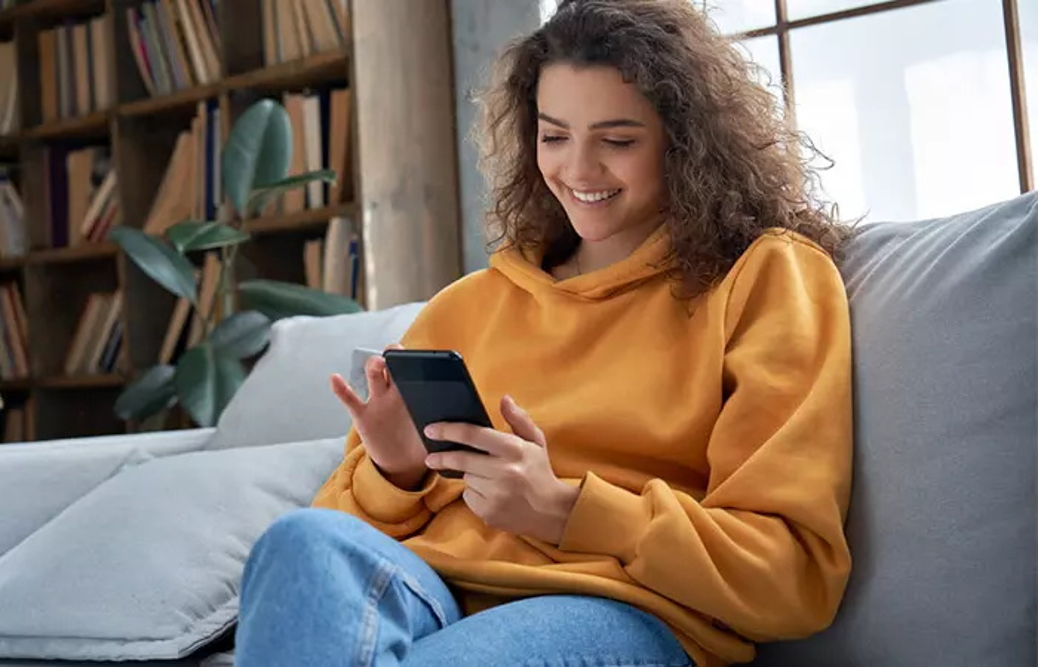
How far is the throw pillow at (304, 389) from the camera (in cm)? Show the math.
Edge pixels: (208, 447), (423, 304)
Physical size ≈ 39.1 cm
Size in the image = √((423 − 208)² + (447 − 304)²) = 258 px
Focal length ≈ 1170 px
Distance = focal length × physical size ÷ size in the image = 1170 × 39.1 ÷ 258 = 177.3 cm
